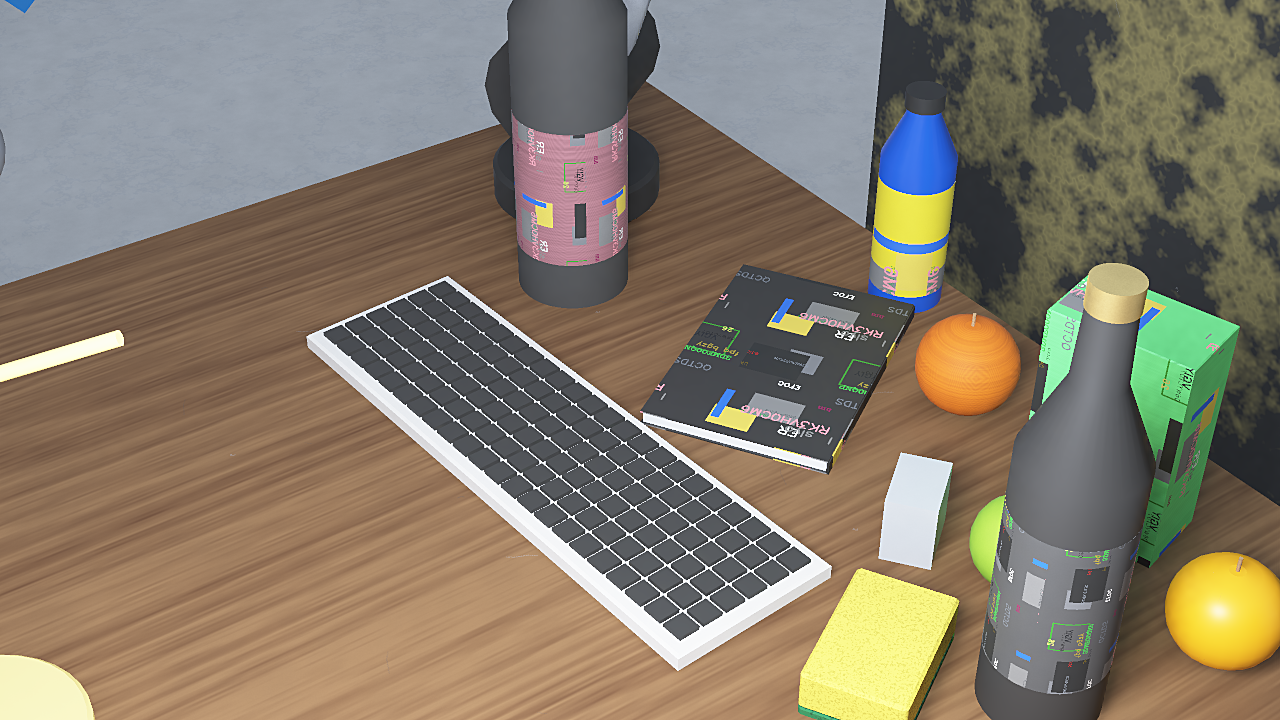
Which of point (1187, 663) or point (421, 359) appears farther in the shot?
point (421, 359)

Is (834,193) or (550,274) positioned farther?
(834,193)

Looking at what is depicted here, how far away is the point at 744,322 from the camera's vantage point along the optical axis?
137.0 cm

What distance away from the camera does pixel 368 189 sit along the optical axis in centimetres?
154.9

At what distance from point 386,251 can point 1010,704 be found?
0.670 meters

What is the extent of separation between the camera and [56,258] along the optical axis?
2.986 metres

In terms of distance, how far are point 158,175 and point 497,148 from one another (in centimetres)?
176.5

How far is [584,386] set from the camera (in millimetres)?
1300

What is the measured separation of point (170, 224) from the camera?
10.081 feet

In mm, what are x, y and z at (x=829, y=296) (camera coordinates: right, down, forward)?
(149, -50, 1399)

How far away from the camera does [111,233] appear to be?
3049 mm

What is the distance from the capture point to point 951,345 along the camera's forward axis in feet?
4.128

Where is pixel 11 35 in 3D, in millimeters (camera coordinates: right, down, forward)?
(-1287, -665, 3654)

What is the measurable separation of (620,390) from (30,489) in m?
0.420

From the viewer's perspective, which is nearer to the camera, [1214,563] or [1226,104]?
[1214,563]

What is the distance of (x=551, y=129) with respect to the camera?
1311mm

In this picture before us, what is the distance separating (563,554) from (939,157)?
0.423 metres

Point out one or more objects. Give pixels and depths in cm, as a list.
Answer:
- bottle (1071, 523): 94.9 cm
- book (780, 368): 132.3 cm
